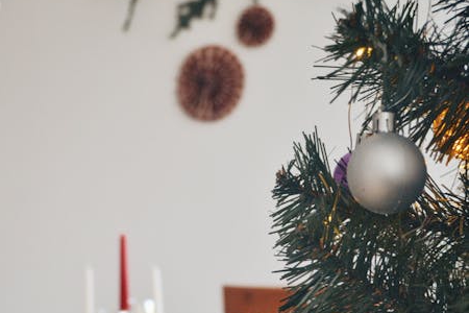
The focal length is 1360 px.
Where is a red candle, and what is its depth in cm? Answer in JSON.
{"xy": [124, 275], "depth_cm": 257.4}
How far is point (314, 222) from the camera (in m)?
1.416
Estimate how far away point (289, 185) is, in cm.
143.9
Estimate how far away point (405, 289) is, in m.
1.411
